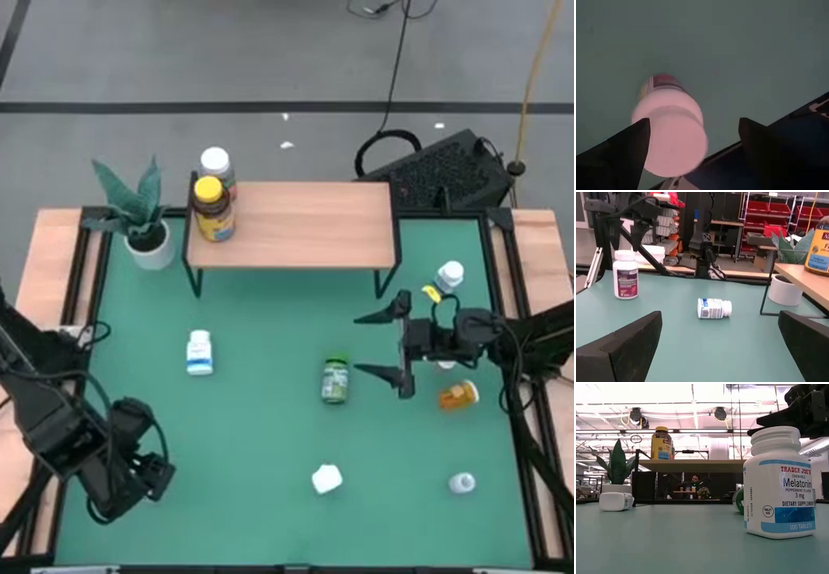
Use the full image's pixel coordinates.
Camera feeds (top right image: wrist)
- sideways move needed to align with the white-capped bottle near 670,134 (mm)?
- Left by 17 mm
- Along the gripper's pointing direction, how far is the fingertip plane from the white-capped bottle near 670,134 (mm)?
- 8 mm
